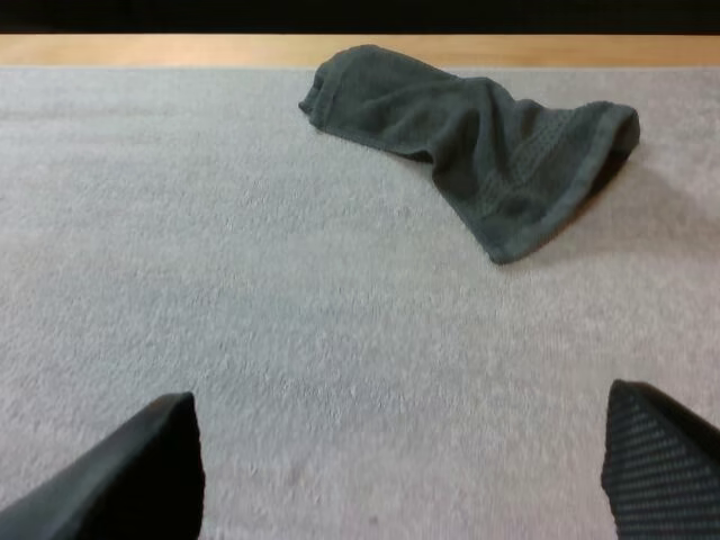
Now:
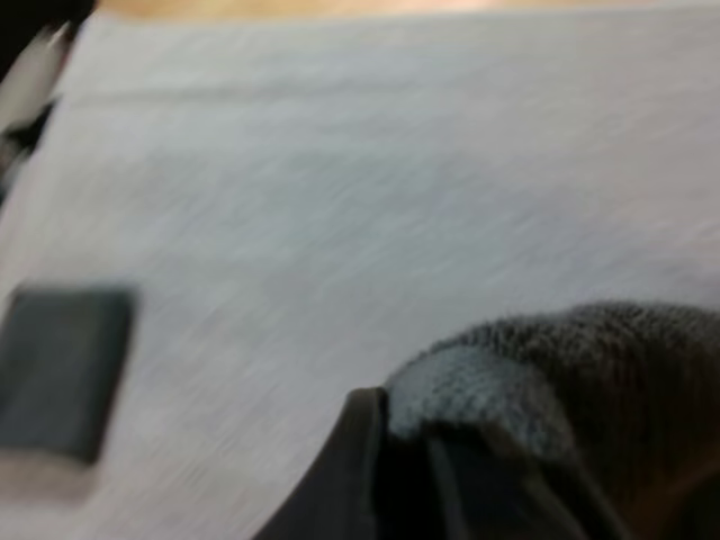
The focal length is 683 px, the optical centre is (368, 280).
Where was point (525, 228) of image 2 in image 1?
[249, 201]
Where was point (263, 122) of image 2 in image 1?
[25, 135]
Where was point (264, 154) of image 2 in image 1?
[23, 159]
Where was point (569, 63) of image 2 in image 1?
[286, 98]
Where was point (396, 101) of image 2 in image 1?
[149, 120]
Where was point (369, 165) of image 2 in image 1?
[122, 164]
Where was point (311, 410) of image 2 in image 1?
[46, 349]
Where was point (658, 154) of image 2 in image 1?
[345, 152]
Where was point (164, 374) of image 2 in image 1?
out of view
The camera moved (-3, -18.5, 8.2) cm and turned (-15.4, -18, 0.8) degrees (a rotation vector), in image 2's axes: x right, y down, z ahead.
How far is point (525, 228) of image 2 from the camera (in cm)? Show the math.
Match in image 1: (249, 201)
Lens distortion: small
With the camera's turn undone = (249, 201) rotated by (15.4, 18, -0.8) degrees = (463, 4)
Parallax in y = 4 - 228 = -224 px
Pixels from centre = 4 - 280 = -276 px
Depth = (focal length * move down - pixels from centre * move ahead) / parallax = (683 * (-18.5) - (-276) * 8.2) / (-224) = (-12635.5 - (-2263.2)) / (-224) = -10372.3 / (-224) = 46.3 cm
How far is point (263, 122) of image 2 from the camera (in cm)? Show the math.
Match in image 1: (25, 135)
Lens distortion: small
With the camera's turn undone = (25, 135) rotated by (15.4, 18, -0.8) degrees = (243, -44)
Parallax in y = -44 - 122 = -166 px
Pixels from centre = -44 - 280 = -324 px
Depth = (focal length * move down - pixels from centre * move ahead) / parallax = (683 * (-18.5) - (-324) * 8.2) / (-166) = (-12635.5 - (-2656.8)) / (-166) = -9978.7 / (-166) = 60.1 cm
